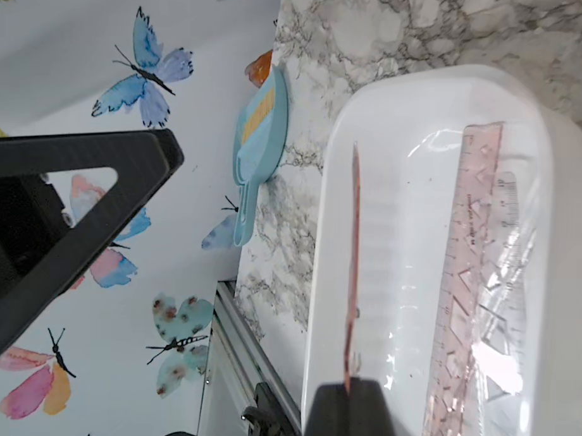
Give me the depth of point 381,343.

30.4 cm

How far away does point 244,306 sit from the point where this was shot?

58.1 cm

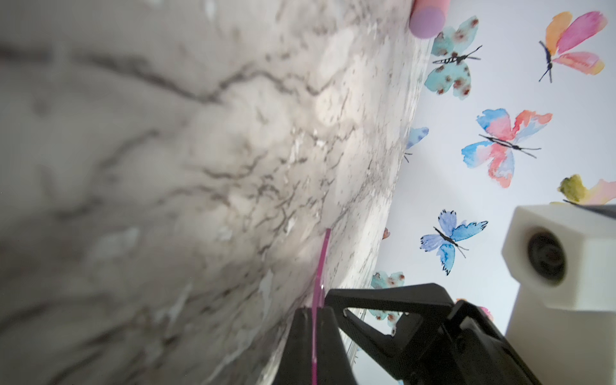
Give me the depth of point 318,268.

11.8 cm

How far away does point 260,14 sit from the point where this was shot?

4.3 cm

